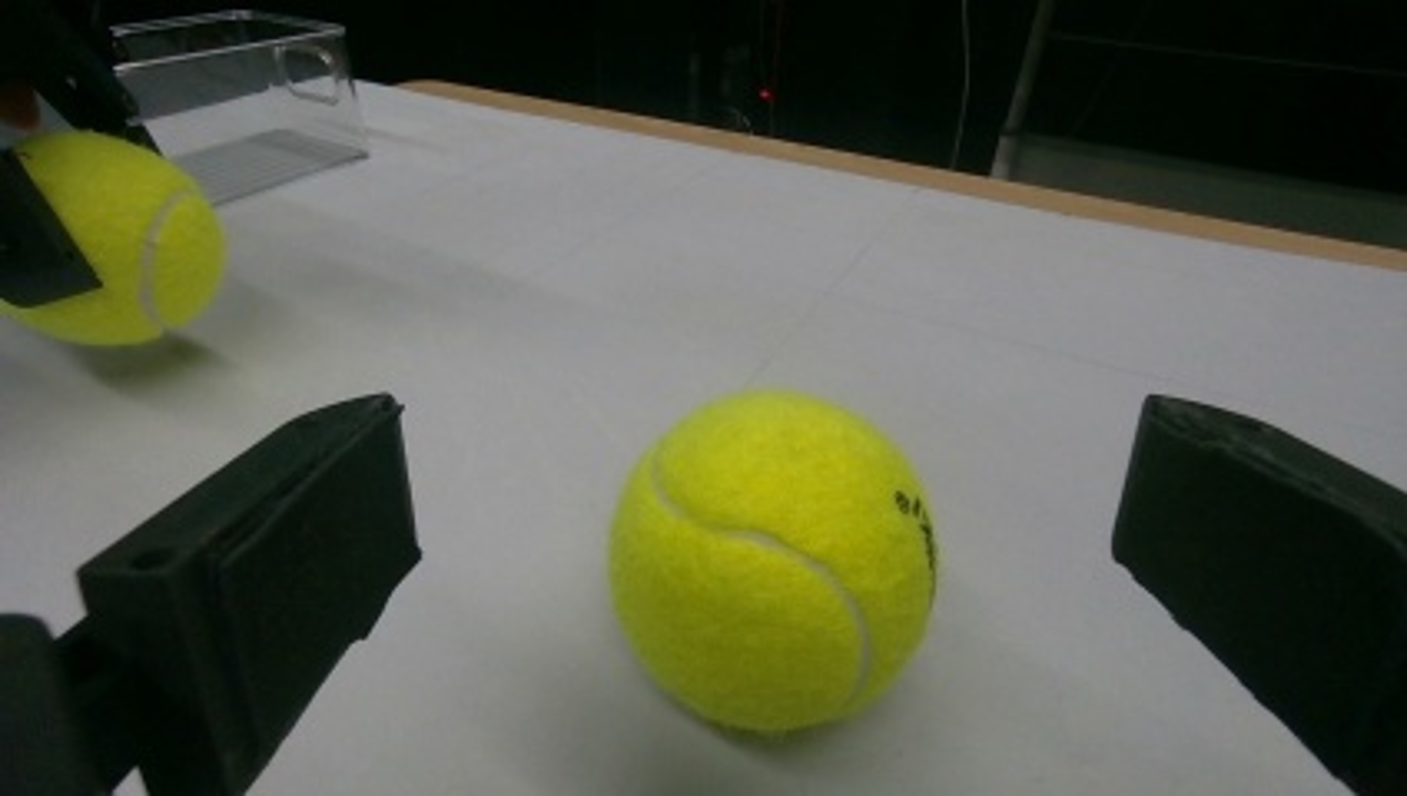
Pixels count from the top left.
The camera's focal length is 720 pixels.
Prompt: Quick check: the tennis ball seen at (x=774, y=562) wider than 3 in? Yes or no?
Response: No

